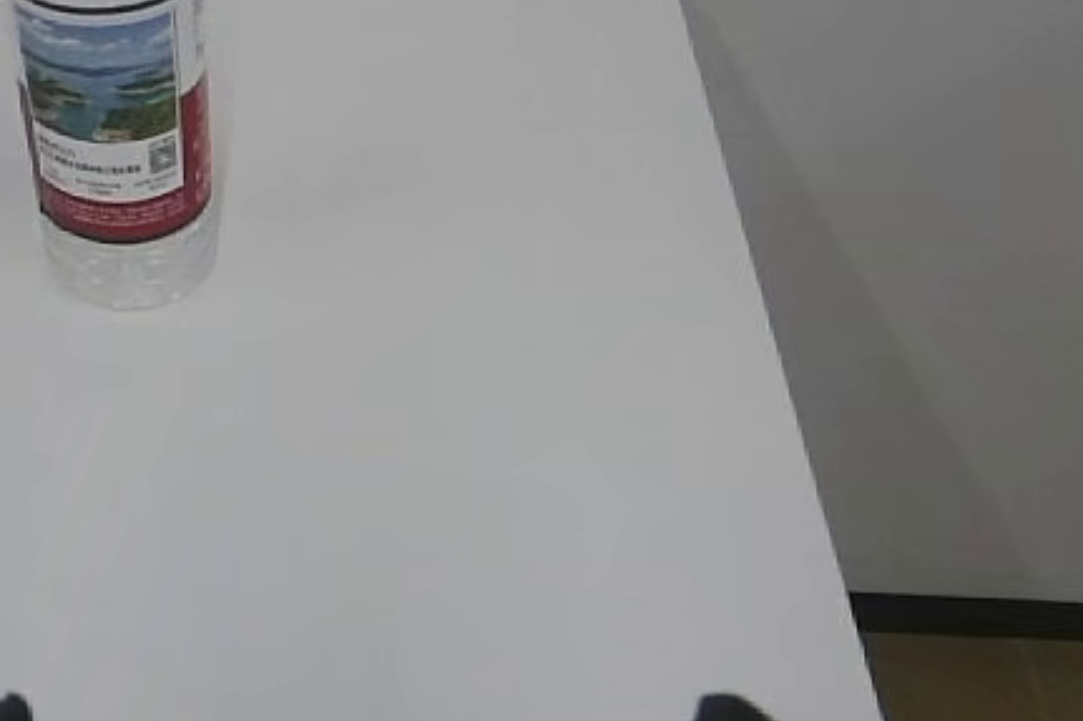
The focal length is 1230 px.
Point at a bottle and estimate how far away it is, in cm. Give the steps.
Pixel: (111, 114)
Opposite edges: (23, 119), (209, 108)
Size in the image = √((209 - 23)² + (119 - 108)²) = 186 px
Actual size ≈ 6.1 cm
Depth = focal length · actual size / size in the image = 1230 · 6.1 / 186 = 40.3 cm
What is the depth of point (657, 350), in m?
0.474
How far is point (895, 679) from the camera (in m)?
1.301
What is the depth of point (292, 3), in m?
0.597
